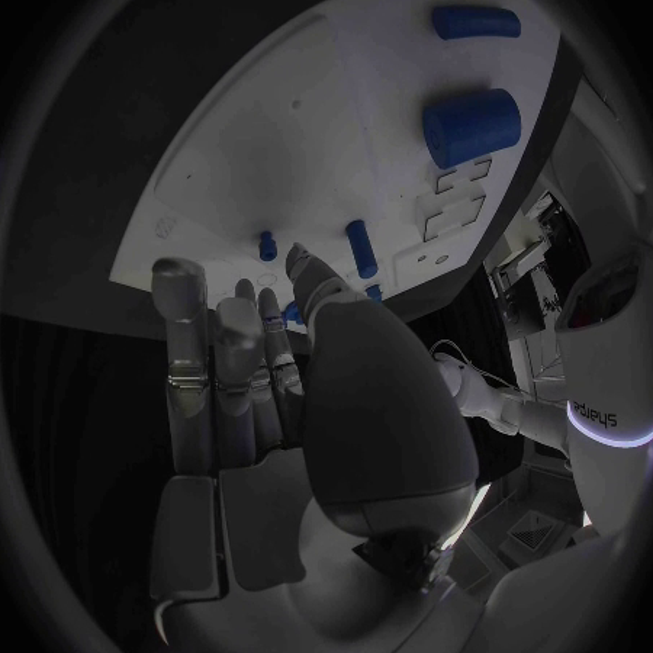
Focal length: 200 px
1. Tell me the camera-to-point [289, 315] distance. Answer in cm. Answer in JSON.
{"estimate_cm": 28.4}
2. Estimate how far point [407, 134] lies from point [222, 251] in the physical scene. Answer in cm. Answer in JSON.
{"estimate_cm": 15.4}
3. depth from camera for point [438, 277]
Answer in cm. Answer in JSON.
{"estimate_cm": 37.6}
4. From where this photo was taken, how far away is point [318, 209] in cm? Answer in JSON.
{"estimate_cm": 12.5}
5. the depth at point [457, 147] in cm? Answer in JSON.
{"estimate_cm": 7.6}
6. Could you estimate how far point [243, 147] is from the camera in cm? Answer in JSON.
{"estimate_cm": 7.2}
